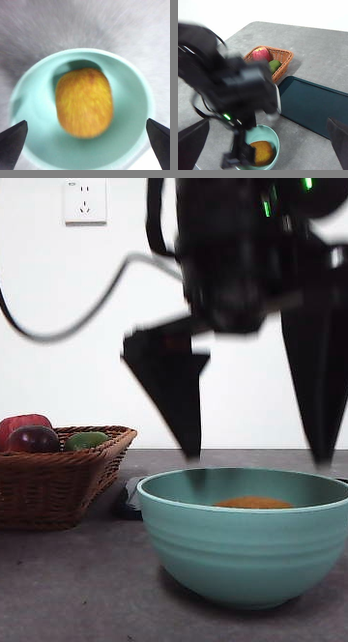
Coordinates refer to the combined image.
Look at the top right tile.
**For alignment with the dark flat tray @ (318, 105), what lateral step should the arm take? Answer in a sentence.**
Relative to the jaws, the side-to-side position of the dark flat tray @ (318, 105) is 0.153 m to the right.

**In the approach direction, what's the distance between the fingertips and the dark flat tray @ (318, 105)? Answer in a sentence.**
Measured along the approach axis, the fingertips are short of the dark flat tray @ (318, 105) by 0.325 m.

